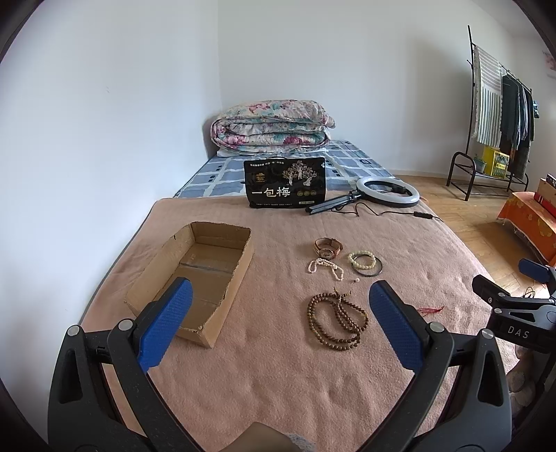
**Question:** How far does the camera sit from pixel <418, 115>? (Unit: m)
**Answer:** 1.537

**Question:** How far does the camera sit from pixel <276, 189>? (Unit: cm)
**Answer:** 63.0

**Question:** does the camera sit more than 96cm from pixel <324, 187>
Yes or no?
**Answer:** no

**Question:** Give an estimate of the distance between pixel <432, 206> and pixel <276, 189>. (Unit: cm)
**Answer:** 137.7

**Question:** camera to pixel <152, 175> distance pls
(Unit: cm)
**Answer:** 66.7

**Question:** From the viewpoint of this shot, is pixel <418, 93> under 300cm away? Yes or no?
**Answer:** yes

